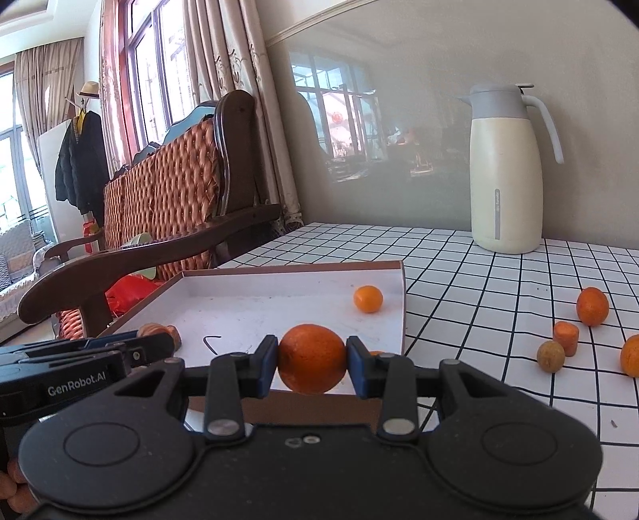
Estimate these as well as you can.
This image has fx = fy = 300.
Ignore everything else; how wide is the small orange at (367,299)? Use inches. about 1.3in
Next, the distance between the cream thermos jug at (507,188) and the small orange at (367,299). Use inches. about 11.1in
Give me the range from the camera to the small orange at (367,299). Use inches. about 12.7in
